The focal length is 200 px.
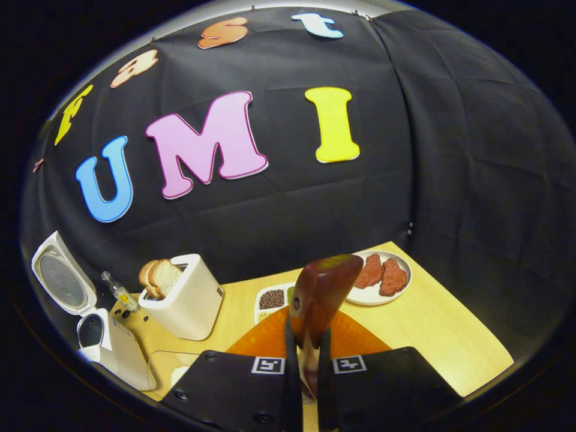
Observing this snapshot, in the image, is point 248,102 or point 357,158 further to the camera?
point 357,158

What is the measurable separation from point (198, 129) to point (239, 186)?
0.250 metres

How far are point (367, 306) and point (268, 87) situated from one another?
745 millimetres

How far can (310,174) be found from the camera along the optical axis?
1.969 ft

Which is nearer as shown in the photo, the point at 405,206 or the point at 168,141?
the point at 168,141

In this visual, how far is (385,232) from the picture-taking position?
0.745 metres

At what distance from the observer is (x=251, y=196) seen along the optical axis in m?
0.589

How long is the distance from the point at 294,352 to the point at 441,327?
1.245 ft

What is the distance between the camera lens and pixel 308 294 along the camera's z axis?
0.244 ft

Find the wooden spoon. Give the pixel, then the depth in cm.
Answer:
(319, 296), 7.2 cm

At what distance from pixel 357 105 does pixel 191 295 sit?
32.29 inches

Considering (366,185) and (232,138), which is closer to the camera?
(232,138)

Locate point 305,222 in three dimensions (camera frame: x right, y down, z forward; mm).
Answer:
(60, 27, 653)

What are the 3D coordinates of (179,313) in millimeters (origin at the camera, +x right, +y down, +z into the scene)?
(-238, 231, 310)

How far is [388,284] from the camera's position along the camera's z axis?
1.246ft

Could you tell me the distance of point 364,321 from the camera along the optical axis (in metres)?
0.321

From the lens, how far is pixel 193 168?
0.525 m

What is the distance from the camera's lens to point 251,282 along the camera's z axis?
0.552m
